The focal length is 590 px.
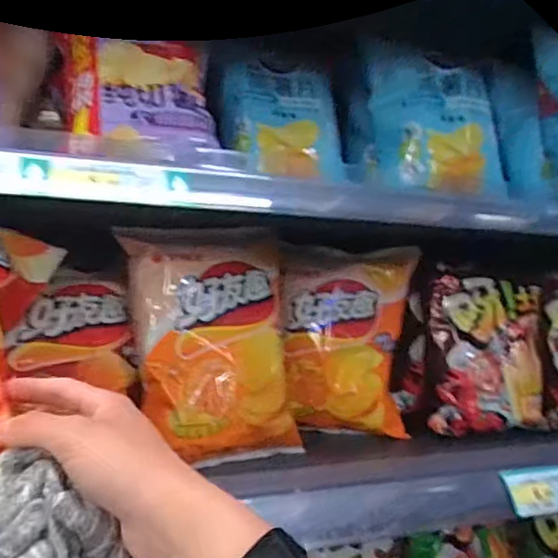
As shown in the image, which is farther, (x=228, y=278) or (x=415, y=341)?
(x=415, y=341)

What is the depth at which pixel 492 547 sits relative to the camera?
0.703 metres

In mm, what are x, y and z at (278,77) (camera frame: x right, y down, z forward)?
(-1, -234, 684)

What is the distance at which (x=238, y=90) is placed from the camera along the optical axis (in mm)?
663

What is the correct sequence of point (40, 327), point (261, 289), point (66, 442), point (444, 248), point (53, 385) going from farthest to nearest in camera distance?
1. point (444, 248)
2. point (261, 289)
3. point (40, 327)
4. point (53, 385)
5. point (66, 442)

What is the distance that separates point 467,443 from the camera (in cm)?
69.8

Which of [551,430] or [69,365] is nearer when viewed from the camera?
[69,365]

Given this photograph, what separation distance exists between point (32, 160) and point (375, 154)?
0.410m

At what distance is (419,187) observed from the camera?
0.633 m

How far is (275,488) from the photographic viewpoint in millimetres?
700

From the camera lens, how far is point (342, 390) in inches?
24.85

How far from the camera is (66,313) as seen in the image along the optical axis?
0.515 m

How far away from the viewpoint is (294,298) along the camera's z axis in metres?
0.643

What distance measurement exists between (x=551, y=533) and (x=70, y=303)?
0.604m

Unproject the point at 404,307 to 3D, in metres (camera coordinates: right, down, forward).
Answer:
(0.141, 0.032, 0.668)

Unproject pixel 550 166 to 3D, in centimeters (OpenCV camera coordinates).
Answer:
(31.3, -13.0, 68.3)

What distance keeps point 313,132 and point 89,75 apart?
250mm

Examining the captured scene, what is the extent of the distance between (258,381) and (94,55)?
331 mm

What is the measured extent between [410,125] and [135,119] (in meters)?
0.304

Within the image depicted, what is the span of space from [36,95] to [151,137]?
0.602 feet

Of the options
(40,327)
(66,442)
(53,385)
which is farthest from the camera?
(40,327)

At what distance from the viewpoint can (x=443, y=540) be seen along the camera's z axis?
68.9 cm

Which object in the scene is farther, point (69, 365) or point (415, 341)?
point (415, 341)
